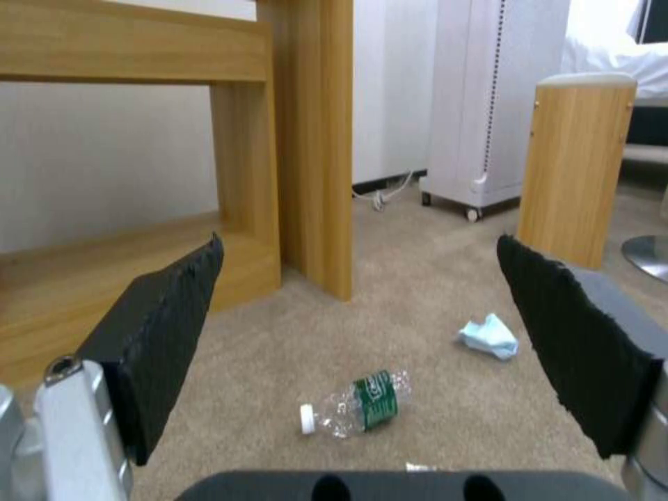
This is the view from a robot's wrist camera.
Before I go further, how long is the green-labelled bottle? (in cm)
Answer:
The estimate for the length of the green-labelled bottle is 15.2 centimeters.
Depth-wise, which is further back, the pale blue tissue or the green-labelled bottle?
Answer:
Between the pale blue tissue and the green-labelled bottle, the one lying at greater depth is the pale blue tissue.
